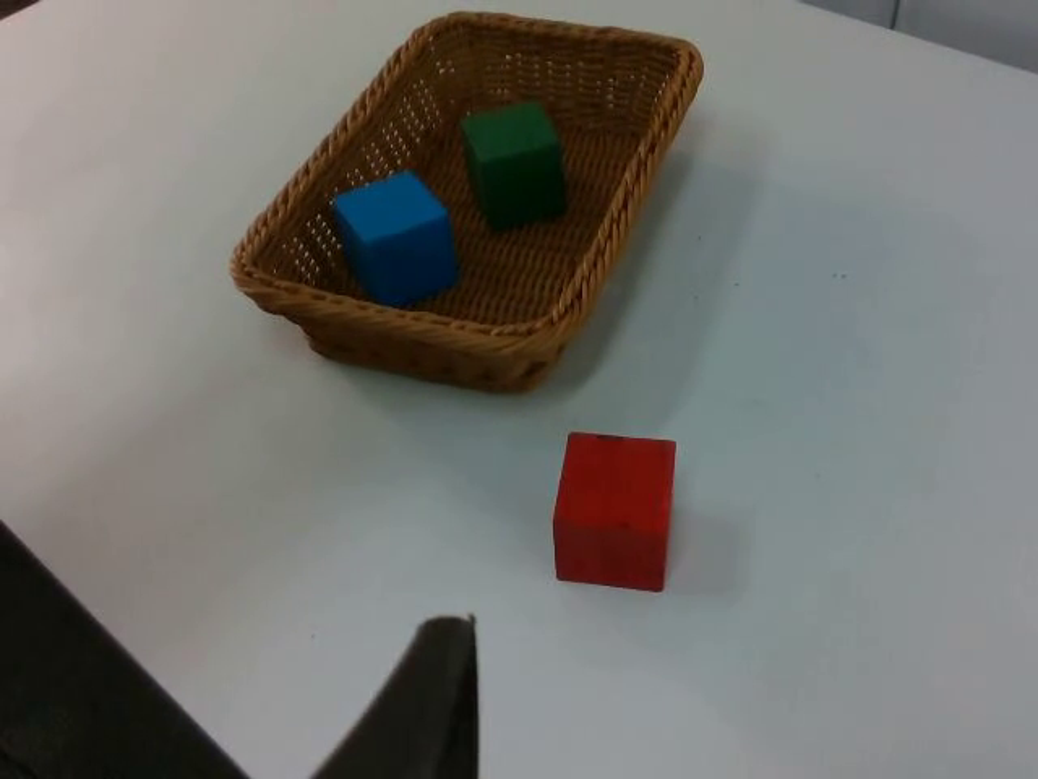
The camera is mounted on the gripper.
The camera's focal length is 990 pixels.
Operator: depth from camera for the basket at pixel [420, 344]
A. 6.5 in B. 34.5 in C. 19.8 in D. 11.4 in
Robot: C. 19.8 in
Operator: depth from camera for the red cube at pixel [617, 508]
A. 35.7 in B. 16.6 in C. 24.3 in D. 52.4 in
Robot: B. 16.6 in
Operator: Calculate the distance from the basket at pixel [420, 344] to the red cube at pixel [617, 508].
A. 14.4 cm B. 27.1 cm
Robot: A. 14.4 cm
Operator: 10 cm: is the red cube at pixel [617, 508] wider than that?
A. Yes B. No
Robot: B. No
